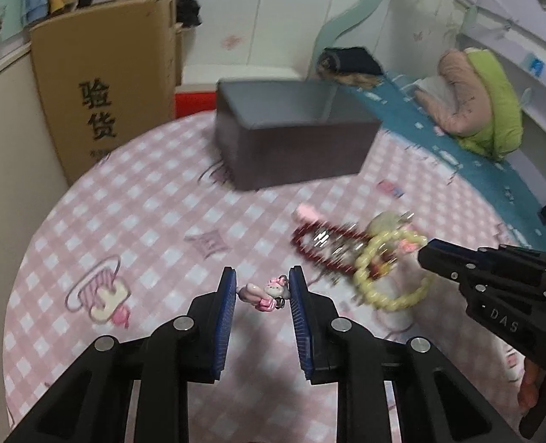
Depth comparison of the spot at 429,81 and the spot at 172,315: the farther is the spot at 429,81.
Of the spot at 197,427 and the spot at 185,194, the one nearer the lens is the spot at 197,427.
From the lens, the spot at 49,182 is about sixty-nine centimetres away.
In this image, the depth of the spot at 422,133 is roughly one hundred seven centimetres.
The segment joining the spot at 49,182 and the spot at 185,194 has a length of eighty-seven centimetres.
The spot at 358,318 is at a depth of seventeen centimetres.
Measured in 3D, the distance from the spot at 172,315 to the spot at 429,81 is one hundred seventy-one centimetres.
